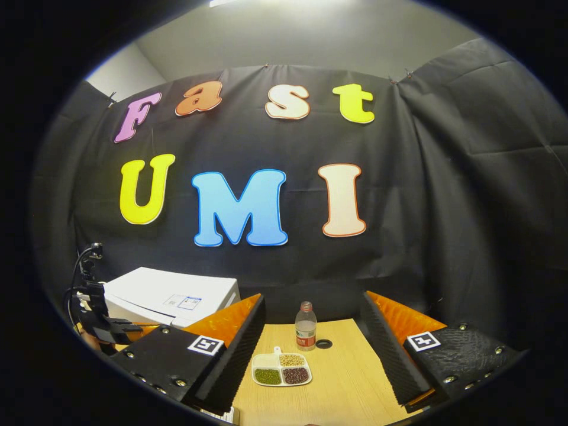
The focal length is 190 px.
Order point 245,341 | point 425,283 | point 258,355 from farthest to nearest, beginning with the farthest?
point 425,283, point 258,355, point 245,341

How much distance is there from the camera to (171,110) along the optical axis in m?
0.616

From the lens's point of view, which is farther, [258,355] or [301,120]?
[301,120]

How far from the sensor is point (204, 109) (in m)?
0.627

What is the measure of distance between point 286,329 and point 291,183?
60.1 cm

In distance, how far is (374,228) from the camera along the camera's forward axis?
64.9cm

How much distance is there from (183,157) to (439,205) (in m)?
0.973

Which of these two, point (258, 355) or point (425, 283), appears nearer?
point (258, 355)

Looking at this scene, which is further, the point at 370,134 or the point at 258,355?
the point at 370,134

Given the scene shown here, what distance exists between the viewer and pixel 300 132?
2.183ft

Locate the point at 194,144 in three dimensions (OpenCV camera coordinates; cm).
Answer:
(-35.4, -29.9, 62.9)

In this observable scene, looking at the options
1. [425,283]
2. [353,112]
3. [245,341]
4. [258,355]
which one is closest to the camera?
[245,341]

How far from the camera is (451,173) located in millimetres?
463

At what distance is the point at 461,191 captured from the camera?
42.6cm

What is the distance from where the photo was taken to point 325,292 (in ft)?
2.055

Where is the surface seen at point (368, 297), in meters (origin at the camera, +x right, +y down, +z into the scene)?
(0.065, 0.077, 0.124)

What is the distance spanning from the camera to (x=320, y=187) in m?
0.663

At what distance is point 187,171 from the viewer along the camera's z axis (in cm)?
62.7

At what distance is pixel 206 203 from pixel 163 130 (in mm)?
444

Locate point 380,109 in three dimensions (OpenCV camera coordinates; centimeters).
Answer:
(42.4, -55.1, 66.2)

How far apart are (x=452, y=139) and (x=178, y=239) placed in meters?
1.099

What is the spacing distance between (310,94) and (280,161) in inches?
15.77

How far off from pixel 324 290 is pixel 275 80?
1037mm
